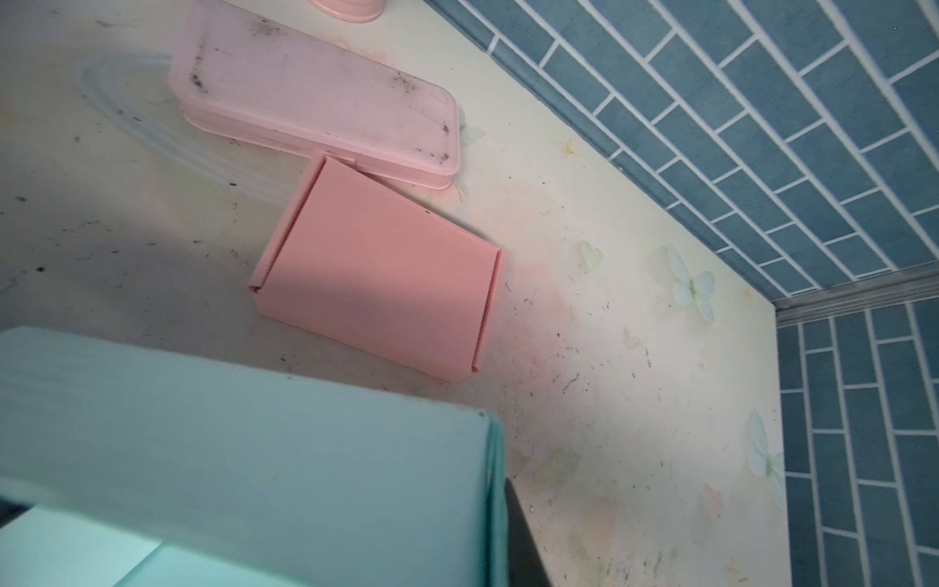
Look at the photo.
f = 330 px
1. How should I move, left or right, to get my gripper in line with the folded pink box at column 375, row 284?
Left.
2. how far r the fingers from the pink pencil case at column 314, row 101
Use centimetres.
Roughly 27.9 cm.
